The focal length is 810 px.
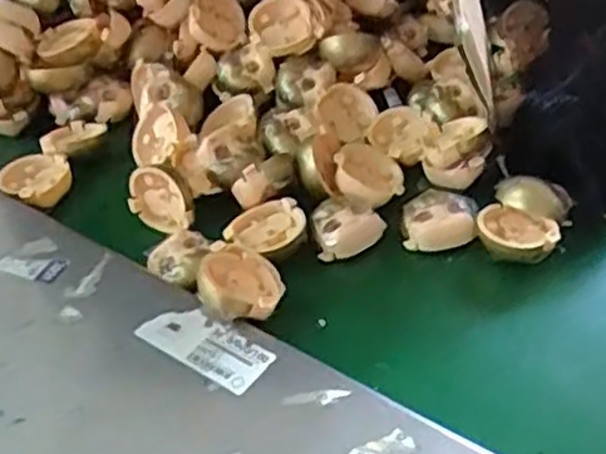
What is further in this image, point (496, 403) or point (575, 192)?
point (575, 192)

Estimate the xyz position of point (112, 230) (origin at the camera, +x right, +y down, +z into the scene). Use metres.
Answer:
(-0.136, 0.002, 0.583)

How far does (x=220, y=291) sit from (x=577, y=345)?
0.206m

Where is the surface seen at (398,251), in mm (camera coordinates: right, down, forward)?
(62, 16, 522)

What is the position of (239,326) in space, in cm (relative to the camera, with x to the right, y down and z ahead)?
(-3.6, 5.6, 45.8)

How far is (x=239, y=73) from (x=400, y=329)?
258 millimetres

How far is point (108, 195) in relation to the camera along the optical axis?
0.578 metres

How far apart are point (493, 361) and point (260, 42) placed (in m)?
0.314

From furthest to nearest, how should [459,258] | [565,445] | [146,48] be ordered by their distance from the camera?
[146,48] > [459,258] > [565,445]

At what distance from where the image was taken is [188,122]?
611 millimetres

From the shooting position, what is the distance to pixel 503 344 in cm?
46.2

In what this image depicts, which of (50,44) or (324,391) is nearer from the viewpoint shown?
(324,391)

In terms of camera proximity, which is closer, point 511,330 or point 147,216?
point 511,330

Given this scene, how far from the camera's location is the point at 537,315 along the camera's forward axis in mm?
479

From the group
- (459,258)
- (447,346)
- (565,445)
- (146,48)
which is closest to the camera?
(565,445)

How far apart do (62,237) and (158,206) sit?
67 mm

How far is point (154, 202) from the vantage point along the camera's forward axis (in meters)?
0.550

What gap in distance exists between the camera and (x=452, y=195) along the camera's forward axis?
0.533 m

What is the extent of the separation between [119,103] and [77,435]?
0.306m

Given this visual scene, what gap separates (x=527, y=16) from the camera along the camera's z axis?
2.031 feet

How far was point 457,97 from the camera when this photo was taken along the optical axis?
23.41 inches

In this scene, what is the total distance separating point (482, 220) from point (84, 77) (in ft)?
1.101

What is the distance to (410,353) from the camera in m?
0.464
